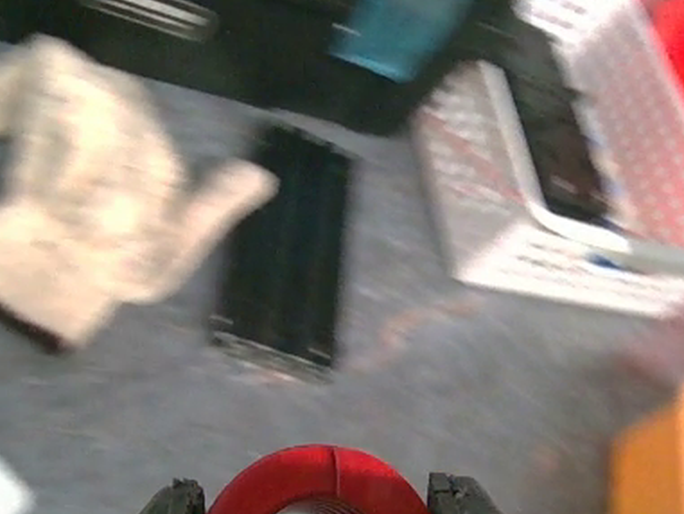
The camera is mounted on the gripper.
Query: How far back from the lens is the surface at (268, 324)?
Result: 33 cm
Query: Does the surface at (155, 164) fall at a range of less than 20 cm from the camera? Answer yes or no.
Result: no
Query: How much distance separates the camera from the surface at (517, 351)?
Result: 43 cm
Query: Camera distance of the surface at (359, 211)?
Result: 44 cm
